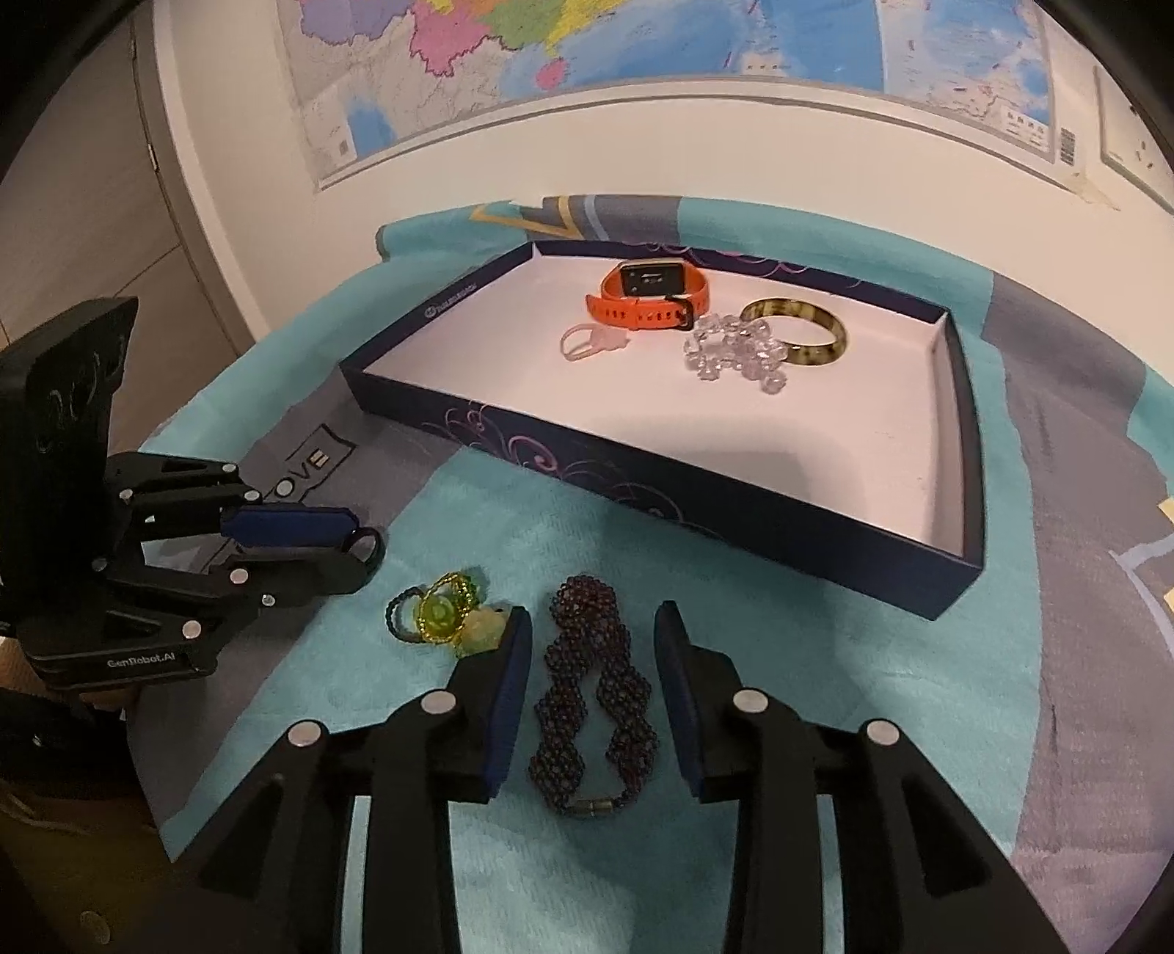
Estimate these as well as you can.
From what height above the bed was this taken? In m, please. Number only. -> 0.125
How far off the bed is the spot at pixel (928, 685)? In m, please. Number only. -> 0.000
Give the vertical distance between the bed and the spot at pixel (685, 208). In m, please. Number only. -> 0.035
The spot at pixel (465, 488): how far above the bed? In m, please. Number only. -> 0.000
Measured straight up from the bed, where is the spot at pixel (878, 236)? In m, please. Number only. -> 0.038
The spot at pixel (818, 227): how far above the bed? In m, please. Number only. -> 0.035
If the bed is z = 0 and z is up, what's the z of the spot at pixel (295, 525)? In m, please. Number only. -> 0.020
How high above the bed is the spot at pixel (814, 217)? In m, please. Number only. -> 0.040
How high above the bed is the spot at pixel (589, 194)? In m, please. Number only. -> 0.042
